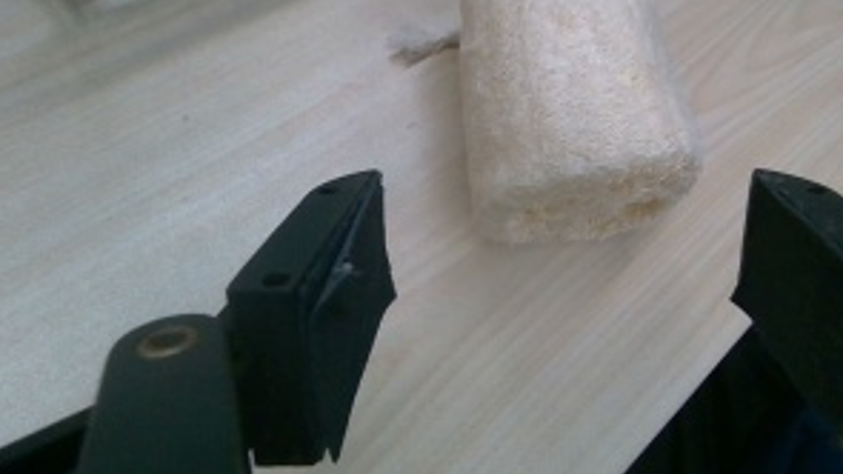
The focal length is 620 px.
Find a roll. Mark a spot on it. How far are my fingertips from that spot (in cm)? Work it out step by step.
Where the fingertips would meet: pixel (562, 210), depth ≈ 11.2 cm
Roll: pixel (572, 87), depth ≈ 15.2 cm
Forward = object depth - fingertip depth = 15.2 - 11.2 = 4.0 cm
Right of the fingertips ≈ 0.6 cm
Down from the fingertips ≈ -2.8 cm
Total distance = √(forward² + right² + down²) = √(4.0² + 0.6² + (-2.8)²) = 4.9 cm
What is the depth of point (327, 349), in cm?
7.4
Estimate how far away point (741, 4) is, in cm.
26.8
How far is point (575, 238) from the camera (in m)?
0.20
